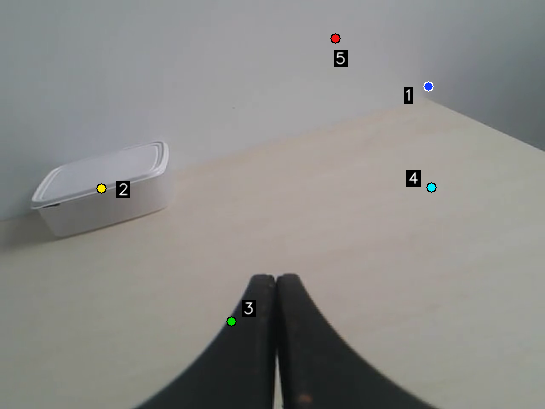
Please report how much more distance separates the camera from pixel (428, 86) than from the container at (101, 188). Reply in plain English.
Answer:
The gap is 6.3 inches.
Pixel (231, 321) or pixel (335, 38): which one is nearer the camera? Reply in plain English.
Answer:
Pixel (231, 321), by the look of it.
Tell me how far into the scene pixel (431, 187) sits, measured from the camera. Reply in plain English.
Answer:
Estimated at 19.7 inches.
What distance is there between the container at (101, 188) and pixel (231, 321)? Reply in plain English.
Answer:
About 20.5 inches apart.
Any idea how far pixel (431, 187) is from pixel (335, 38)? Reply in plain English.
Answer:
About 11.3 inches apart.
